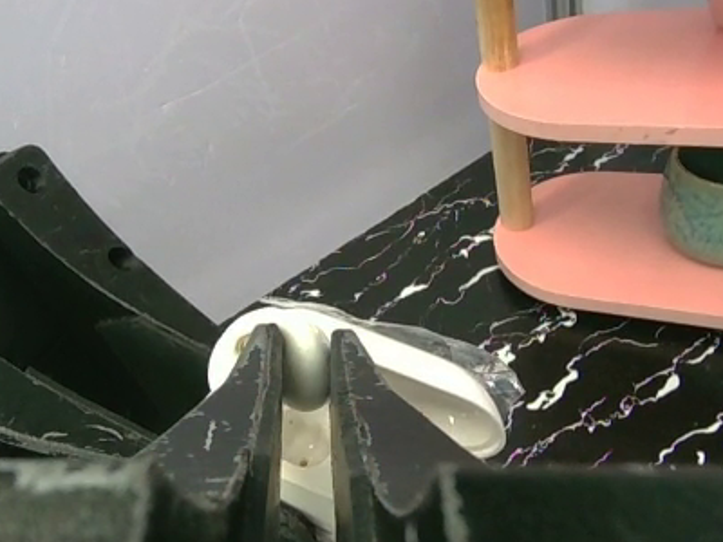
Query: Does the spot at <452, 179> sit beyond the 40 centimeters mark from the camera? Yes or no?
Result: Yes
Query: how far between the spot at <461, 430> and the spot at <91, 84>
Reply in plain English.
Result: The distance separating the spot at <461, 430> and the spot at <91, 84> is roughly 52.9 centimeters.
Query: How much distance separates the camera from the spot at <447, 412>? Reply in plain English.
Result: The spot at <447, 412> lies at roughly 15.9 centimeters from the camera.
